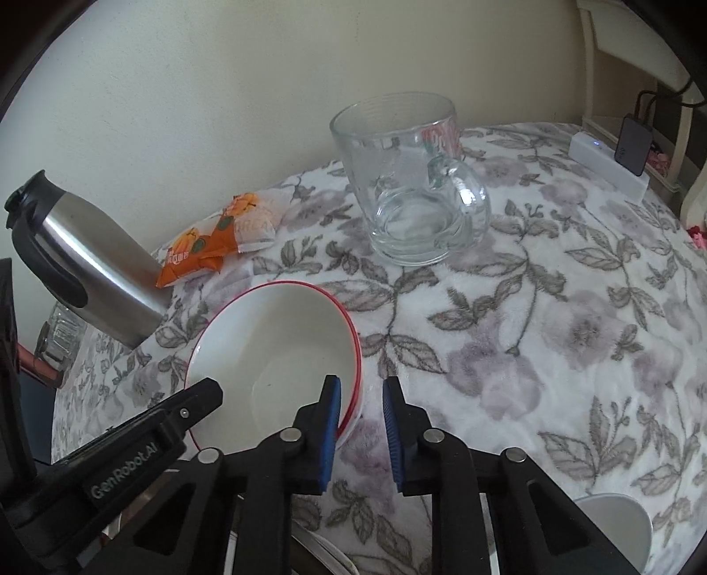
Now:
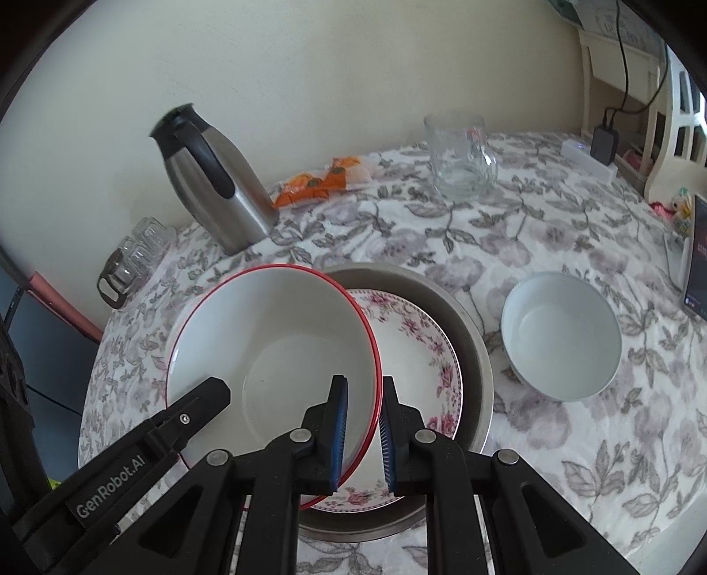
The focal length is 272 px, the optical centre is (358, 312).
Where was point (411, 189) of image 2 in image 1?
[330, 245]
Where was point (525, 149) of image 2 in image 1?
[518, 150]
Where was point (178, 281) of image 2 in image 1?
[94, 372]
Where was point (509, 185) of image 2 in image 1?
[502, 223]
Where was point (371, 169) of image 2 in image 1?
[277, 211]
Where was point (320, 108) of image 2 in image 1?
[217, 124]
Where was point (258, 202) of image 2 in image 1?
[140, 282]
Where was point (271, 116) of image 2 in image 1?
[160, 147]
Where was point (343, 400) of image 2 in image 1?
on the gripper
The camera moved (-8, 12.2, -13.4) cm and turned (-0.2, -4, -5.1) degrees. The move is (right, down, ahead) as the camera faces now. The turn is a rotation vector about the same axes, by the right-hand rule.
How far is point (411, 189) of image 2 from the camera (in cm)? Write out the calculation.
Same point in image 1: (330, 245)
Lens distortion: too large to triangulate
Depth by eye: about 37.0 cm
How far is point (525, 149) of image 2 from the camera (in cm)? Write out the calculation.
Same point in image 1: (518, 150)
Lens distortion: too large to triangulate
Depth by eye: about 36.6 cm
